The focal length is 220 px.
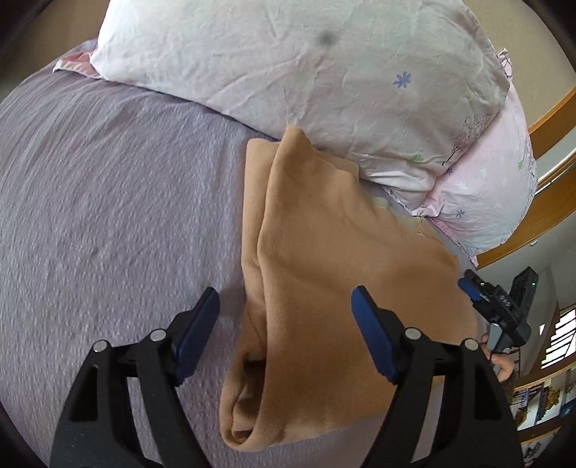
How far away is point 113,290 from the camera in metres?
0.088

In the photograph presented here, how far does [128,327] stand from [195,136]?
0.497 feet

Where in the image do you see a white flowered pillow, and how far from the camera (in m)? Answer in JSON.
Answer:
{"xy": [306, 68], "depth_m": 0.137}

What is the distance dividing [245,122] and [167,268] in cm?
14.9

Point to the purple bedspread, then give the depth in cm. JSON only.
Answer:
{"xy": [107, 201], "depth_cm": 10.3}

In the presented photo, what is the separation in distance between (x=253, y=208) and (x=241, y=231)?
0.70 inches

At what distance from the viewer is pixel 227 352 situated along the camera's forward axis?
0.109 metres

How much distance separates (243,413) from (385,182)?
0.967ft

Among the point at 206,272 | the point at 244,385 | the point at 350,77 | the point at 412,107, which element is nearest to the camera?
the point at 244,385

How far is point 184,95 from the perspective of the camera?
155 mm

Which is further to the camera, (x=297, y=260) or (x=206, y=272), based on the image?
(x=297, y=260)

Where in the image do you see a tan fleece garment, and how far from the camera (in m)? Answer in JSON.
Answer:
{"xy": [324, 273], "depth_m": 0.156}

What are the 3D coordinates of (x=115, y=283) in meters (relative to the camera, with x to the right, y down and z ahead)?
(-0.094, 0.027, 0.091)

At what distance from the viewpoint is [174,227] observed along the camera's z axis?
0.124 m

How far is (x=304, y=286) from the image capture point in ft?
0.461

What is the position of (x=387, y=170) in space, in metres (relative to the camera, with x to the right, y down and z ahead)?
(0.129, -0.084, 0.255)

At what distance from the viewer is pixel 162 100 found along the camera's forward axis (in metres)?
0.150

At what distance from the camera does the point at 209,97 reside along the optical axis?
0.159 m

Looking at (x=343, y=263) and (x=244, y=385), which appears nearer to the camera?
(x=244, y=385)

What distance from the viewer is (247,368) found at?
0.349ft
